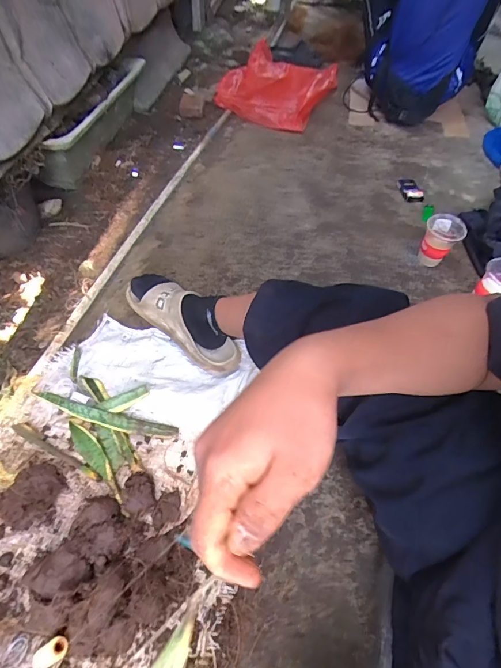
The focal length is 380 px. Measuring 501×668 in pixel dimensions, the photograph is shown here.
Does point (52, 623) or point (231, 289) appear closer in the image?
point (52, 623)

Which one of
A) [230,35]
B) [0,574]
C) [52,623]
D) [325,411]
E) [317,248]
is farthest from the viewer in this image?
[230,35]

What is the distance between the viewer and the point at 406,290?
97.2cm

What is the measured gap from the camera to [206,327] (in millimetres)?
771

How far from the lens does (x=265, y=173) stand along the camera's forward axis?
120.1 cm

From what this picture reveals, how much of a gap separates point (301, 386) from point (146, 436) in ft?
1.765

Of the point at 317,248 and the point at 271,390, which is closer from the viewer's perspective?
the point at 271,390

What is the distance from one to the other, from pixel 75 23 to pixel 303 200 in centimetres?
66.2

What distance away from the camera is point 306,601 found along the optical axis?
1.872ft

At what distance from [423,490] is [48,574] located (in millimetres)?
507

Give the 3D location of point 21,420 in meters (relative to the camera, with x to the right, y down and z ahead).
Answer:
(-0.423, 0.159, 0.706)

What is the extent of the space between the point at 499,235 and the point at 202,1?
1.210 metres

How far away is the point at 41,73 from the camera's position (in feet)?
2.322

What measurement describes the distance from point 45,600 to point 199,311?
19.88 inches

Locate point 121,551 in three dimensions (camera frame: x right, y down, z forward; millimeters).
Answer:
(-193, 325, 571)

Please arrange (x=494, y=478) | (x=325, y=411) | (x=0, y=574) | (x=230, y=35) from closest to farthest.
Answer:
1. (x=325, y=411)
2. (x=494, y=478)
3. (x=0, y=574)
4. (x=230, y=35)

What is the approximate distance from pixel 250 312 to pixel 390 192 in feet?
3.057

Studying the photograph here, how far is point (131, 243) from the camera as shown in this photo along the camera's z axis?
3.221 feet

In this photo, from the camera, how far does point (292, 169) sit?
1.221 metres

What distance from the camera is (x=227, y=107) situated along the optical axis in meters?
1.324

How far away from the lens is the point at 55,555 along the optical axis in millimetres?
545

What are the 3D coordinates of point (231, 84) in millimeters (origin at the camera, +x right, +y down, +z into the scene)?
(-62, -833, 1278)

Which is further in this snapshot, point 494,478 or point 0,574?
point 0,574
